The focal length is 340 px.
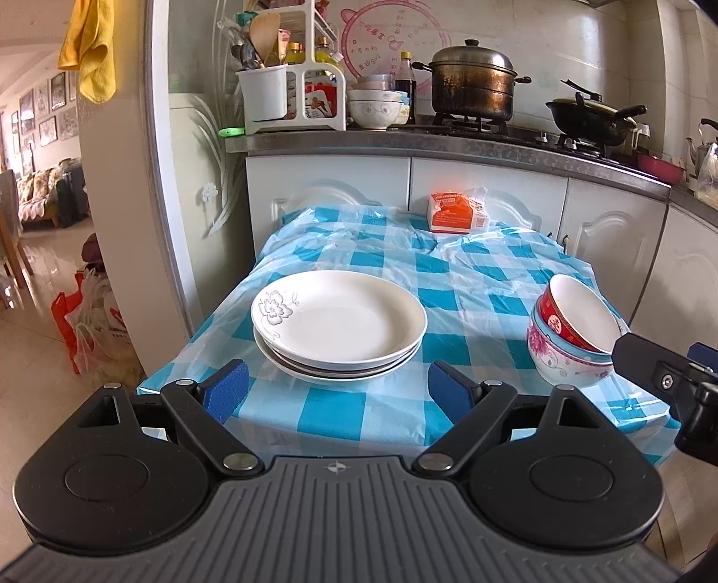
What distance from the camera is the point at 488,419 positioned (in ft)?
0.236

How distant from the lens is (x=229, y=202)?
2.576 ft

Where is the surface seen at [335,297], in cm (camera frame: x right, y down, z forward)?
(-0.9, 1.9, 37.0)

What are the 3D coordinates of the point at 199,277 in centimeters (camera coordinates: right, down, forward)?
(-32.7, -0.4, 70.2)

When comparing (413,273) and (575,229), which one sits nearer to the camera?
(413,273)

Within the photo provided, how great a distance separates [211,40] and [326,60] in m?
0.285

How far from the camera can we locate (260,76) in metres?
0.535

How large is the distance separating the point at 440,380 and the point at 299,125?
25.30 inches

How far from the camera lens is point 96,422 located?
0.215ft

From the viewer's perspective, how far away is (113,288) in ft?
2.032

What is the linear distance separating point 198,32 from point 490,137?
0.679 meters

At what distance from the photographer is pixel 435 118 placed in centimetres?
80.4

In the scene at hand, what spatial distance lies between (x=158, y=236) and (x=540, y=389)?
2.041ft

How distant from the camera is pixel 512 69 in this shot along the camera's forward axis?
0.653 meters

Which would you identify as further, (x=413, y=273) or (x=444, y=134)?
(x=444, y=134)

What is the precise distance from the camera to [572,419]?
0.229ft

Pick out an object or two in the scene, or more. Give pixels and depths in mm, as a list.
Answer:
- wall pillar [130,202]: 508 mm
- large pot [471,85]: 668 mm
- utensil rack [287,90]: 613 mm
- black wok [593,119]: 613 mm
- blue-checked table [404,251]: 541 mm
- orange packet [456,213]: 602 mm

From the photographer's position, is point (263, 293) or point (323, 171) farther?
point (323, 171)
